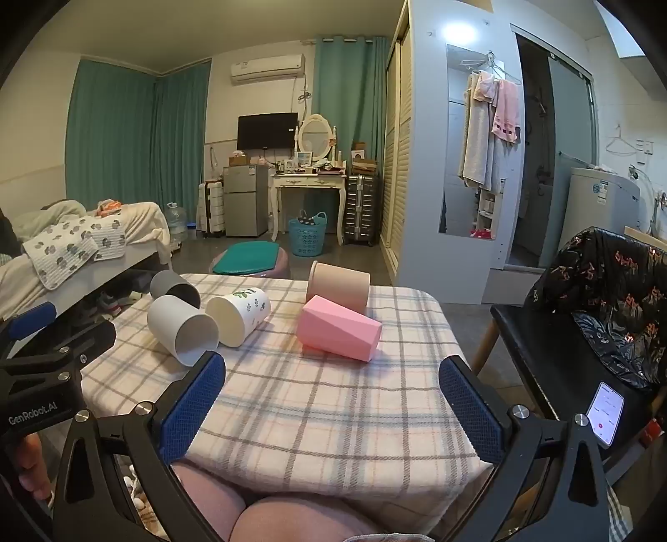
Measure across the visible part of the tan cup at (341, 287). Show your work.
Physical size ~ 8.8 cm
Opposite edges: (308, 281), (368, 293)
Size in the image = sqrt((368 - 308)**2 + (293 - 281)**2) = 61 px
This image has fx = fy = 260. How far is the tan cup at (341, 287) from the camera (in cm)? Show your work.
Depth = focal length * physical size / size in the image = 260 * 8.8 / 61 = 37.5 cm
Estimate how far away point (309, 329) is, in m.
0.31
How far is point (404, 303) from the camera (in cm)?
45.7
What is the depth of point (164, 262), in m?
1.59
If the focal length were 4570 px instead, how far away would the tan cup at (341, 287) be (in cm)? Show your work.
Depth = focal length * physical size / size in the image = 4570 * 8.8 / 61 = 659.3 cm
